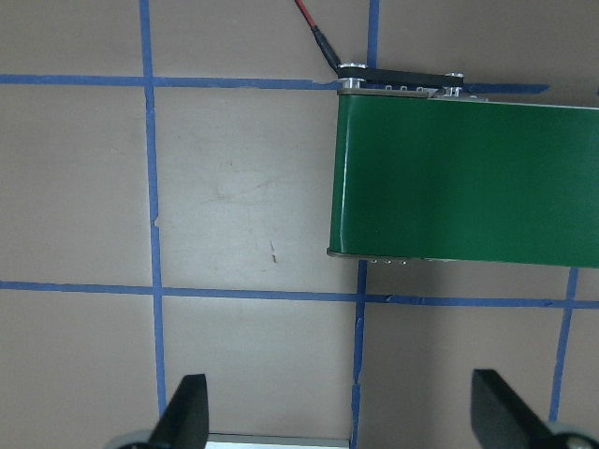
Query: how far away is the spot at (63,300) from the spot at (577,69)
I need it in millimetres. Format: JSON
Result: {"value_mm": 632}
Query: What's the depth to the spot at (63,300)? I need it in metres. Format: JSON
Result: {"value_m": 0.520}
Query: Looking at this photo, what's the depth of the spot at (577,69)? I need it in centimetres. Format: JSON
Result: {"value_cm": 45.2}
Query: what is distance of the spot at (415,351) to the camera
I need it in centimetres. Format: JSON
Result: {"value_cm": 51.7}
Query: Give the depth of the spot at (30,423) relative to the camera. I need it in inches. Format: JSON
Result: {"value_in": 21.9}
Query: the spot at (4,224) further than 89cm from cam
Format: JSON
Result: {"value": false}
